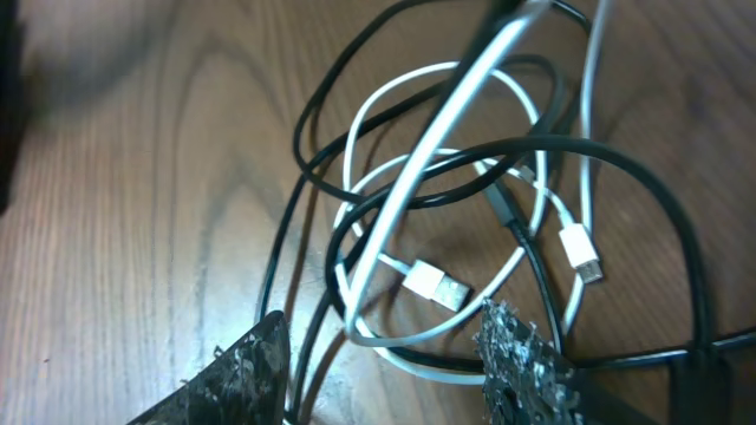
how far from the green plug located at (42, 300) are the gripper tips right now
I can't answer that: there isn't a green plug in the photo.

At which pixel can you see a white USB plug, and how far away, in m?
(431, 285), 0.17 m

